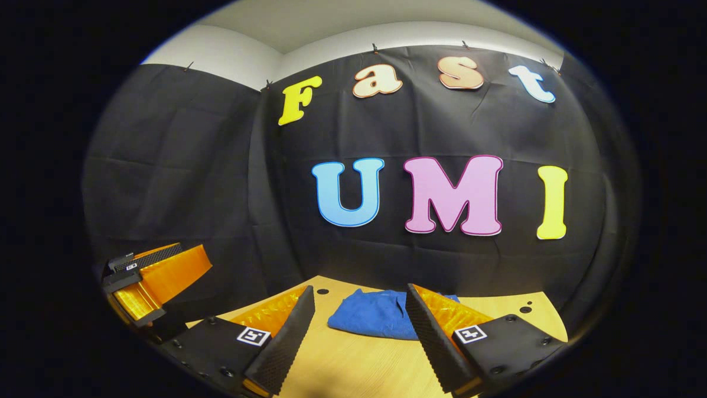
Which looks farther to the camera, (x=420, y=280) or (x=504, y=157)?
(x=420, y=280)

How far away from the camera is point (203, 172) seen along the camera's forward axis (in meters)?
0.79

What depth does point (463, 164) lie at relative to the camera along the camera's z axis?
59.6cm

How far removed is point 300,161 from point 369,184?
397 mm

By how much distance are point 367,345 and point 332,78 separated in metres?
1.32

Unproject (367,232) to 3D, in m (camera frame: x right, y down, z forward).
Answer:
(0.057, 0.160, 0.782)

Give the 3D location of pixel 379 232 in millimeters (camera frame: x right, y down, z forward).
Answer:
(106, 156, 757)

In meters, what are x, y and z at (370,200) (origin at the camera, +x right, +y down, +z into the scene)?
(0.069, 0.008, 0.764)

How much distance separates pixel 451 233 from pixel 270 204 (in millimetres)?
890

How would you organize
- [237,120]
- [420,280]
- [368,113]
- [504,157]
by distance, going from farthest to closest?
[237,120], [368,113], [420,280], [504,157]

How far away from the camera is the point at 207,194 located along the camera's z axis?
2.589ft

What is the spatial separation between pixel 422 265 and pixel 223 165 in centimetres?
113.9

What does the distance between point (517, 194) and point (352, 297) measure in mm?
807

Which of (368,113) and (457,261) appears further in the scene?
(368,113)

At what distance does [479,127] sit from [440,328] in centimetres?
75.9

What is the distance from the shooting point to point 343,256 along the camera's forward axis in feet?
2.76

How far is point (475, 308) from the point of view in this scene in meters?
0.49

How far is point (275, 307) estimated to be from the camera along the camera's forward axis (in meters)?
0.10

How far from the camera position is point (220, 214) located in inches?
32.44

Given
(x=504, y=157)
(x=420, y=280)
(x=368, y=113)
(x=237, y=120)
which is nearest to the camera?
(x=504, y=157)

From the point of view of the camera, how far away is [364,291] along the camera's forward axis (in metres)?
0.78

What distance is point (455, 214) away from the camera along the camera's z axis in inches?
24.04

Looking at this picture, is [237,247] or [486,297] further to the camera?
[237,247]
